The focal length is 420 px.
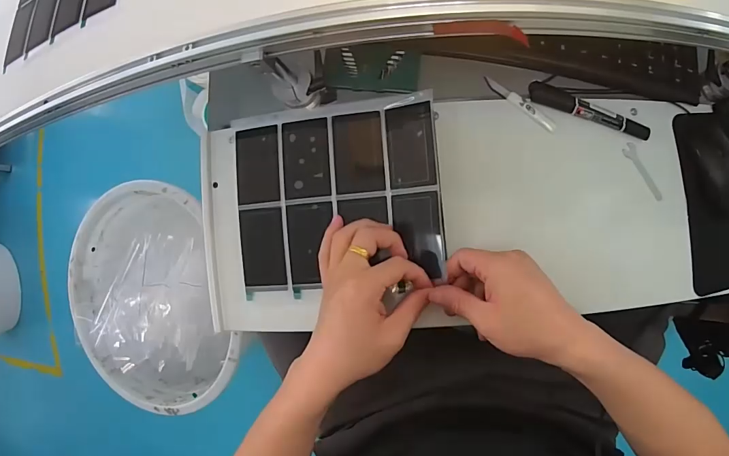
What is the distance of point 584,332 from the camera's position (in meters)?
0.314

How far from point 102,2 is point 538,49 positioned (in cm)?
46.1

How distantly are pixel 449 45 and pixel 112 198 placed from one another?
0.658 m

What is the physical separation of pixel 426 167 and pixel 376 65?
0.126 m

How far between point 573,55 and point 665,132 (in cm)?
14.3

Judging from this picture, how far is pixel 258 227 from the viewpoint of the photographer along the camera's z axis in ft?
1.476

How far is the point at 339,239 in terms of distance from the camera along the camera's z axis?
15.87 inches

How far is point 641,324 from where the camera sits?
424mm

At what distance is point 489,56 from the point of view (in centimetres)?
40.9

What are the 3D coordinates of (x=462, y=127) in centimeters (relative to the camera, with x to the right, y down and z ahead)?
(9.9, -10.3, 41.3)

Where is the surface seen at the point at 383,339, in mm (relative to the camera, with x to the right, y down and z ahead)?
(16, 100, 367)

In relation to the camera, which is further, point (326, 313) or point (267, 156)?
point (267, 156)

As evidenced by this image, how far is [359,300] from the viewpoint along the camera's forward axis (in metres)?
0.358

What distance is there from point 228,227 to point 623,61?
1.576ft

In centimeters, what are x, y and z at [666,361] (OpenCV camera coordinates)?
(65.8, 29.4, 71.0)

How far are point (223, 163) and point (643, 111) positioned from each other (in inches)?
19.09

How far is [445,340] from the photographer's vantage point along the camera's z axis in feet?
1.700

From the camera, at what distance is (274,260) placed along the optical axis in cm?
44.8

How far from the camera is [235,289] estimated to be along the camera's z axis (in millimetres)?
457

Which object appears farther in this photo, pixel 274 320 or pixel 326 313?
pixel 274 320
